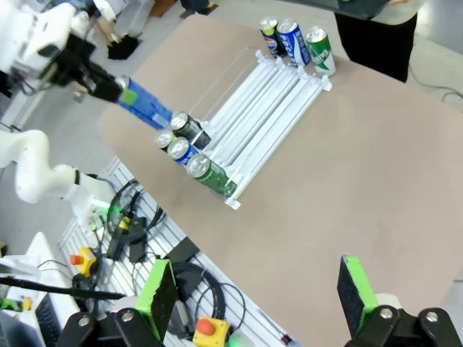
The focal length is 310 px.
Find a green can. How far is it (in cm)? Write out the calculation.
Location: (202, 169)
Edge pixels: (205, 184), (219, 166)
Size in pixels = sqrt((219 - 205)**2 + (184 - 166)**2) = 23 px
Physical size ~ 4.5 cm
Depth = focal length * physical size / size in pixels = 310 * 4.5 / 23 = 60.7 cm
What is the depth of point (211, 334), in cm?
65.4
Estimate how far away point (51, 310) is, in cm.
86.0
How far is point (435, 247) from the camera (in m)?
0.50
